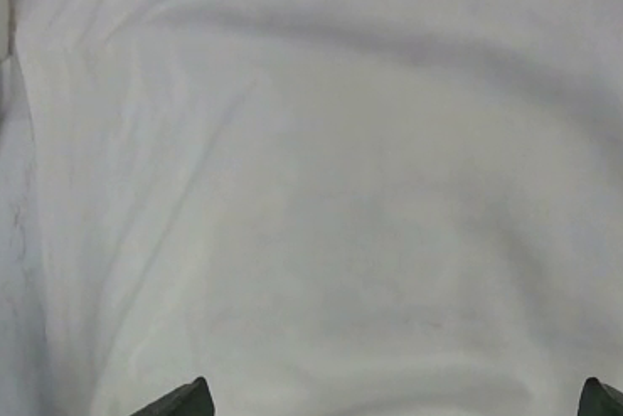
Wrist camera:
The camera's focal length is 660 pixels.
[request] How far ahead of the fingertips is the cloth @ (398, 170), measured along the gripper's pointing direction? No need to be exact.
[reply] 166 millimeters
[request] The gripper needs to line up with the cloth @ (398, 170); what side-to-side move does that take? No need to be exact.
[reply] 2 millimeters right
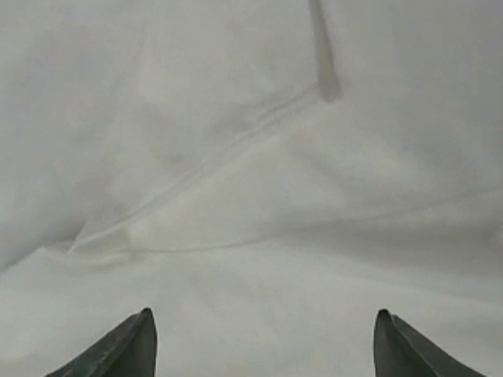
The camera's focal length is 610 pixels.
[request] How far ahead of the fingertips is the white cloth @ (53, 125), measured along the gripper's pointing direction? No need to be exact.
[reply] 153 millimeters
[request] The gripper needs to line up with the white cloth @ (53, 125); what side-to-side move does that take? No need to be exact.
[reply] 102 millimeters left
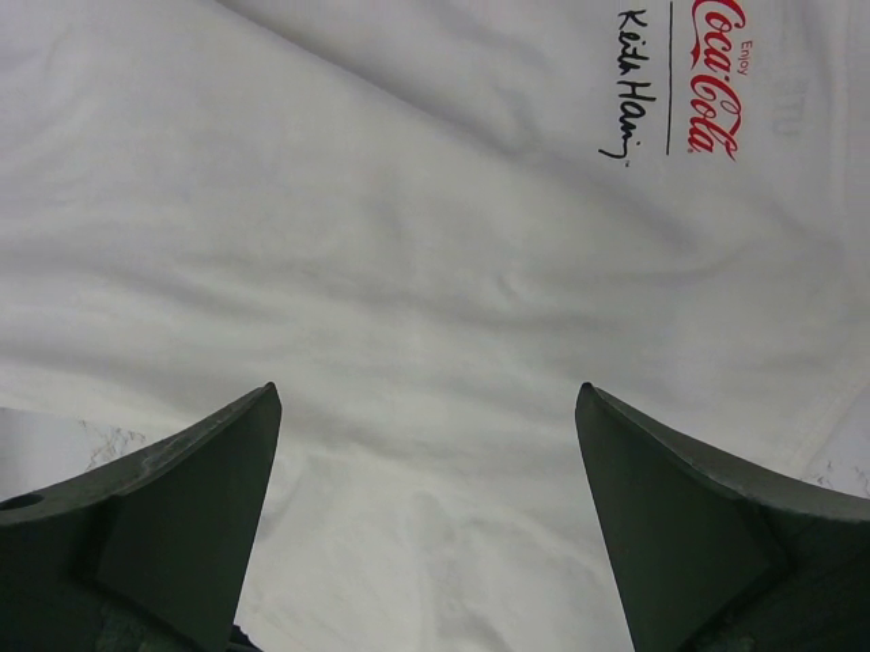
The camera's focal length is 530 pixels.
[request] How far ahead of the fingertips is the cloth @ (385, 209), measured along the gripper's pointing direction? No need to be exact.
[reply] 139 millimeters
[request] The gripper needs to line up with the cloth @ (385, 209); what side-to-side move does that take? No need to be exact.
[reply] 21 millimeters left
